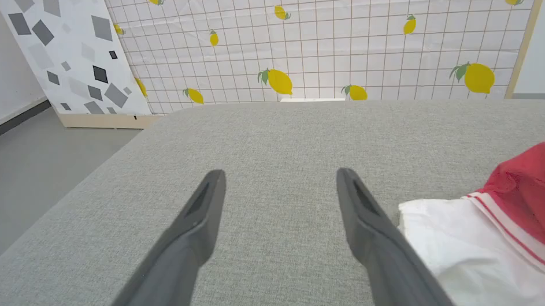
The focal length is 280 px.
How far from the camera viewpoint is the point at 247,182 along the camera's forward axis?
28.3 centimetres

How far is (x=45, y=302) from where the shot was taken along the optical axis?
20.9cm

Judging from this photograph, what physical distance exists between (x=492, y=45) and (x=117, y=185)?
3.062ft

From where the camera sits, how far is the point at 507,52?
742 millimetres

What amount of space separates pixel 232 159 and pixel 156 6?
81.9cm

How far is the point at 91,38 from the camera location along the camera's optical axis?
3.344 ft

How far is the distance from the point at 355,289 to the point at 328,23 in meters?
0.790

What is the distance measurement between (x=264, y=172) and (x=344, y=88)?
70.4cm

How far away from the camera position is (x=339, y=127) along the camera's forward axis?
0.346 m

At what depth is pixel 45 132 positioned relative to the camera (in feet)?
4.567

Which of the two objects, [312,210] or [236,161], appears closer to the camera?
[312,210]

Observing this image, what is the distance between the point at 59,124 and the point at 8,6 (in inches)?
24.06

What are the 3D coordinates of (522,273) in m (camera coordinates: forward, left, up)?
(0.149, -0.138, -0.067)

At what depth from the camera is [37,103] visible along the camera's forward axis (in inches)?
62.86

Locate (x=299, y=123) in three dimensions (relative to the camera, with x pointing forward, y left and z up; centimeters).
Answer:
(37.2, -3.5, 3.9)

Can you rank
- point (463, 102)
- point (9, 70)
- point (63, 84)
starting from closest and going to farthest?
point (463, 102), point (63, 84), point (9, 70)

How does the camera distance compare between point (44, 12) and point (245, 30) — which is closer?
point (245, 30)

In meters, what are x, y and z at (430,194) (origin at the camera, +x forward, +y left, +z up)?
(0.235, -0.132, -0.035)

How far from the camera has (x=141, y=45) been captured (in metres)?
0.995

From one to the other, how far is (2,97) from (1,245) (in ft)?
3.543

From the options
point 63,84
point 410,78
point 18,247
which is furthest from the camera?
point 63,84

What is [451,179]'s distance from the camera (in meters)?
0.246

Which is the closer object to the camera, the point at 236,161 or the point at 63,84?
the point at 236,161
